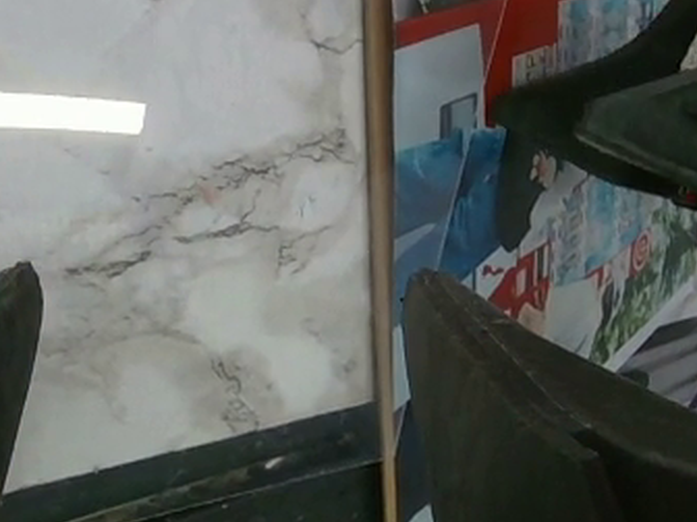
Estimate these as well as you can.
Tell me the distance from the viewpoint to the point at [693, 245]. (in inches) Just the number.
26.2
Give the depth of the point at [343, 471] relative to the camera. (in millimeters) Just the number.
367
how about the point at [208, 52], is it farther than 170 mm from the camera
yes
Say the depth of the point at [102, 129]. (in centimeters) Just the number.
22.6
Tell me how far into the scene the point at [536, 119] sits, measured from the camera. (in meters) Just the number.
0.379
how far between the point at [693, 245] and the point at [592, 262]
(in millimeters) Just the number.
199
